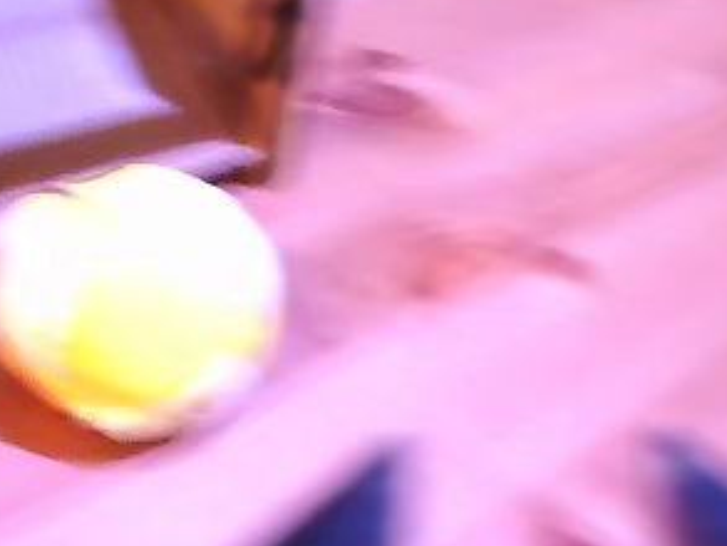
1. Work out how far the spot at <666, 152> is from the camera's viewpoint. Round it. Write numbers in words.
fifteen inches
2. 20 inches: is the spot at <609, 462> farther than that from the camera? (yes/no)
no
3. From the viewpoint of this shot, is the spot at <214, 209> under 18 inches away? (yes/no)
yes
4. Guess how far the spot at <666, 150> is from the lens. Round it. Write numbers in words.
fifteen inches
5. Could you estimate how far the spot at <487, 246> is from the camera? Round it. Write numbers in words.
thirteen inches
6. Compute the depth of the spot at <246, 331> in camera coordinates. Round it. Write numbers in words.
ten inches
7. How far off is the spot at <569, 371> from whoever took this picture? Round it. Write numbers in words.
twelve inches
